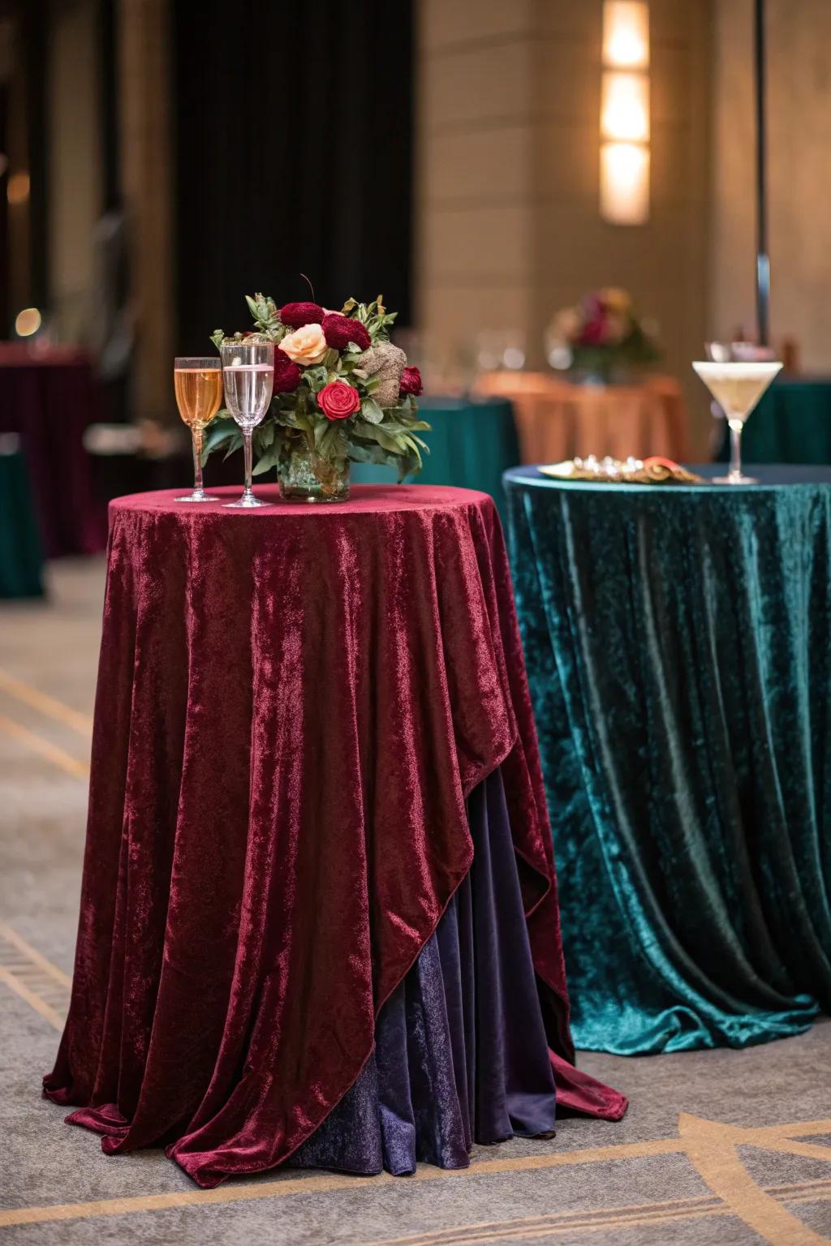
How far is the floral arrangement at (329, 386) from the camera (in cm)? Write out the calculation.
Opposite edges: (209, 426), (427, 426)
Actual size ≈ 30.2 cm
Size in the image = 427 - 209 = 218 px
Focal length ≈ 2740 px
Distance = focal length × actual size / size in the image = 2740 × 30.2 / 218 = 379.6 cm
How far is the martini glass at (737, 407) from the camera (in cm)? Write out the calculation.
Opposite edges: (737, 362), (737, 484)
Actual size ≈ 21.3 cm
Size in the image = 484 - 362 = 122 px
Distance = focal length × actual size / size in the image = 2740 × 21.3 / 122 = 478.4 cm
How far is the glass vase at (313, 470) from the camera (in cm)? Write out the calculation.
Opposite edges: (277, 473), (350, 473)
Actual size ≈ 10.1 cm
Size in the image = 350 - 277 = 73 px
Distance = focal length × actual size / size in the image = 2740 × 10.1 / 73 = 379.1 cm
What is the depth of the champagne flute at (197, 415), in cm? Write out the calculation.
Opposite edges: (197, 357), (197, 502)
Actual size ≈ 20.2 cm
Size in the image = 502 - 357 = 145 px
Distance = focal length × actual size / size in the image = 2740 × 20.2 / 145 = 381.7 cm
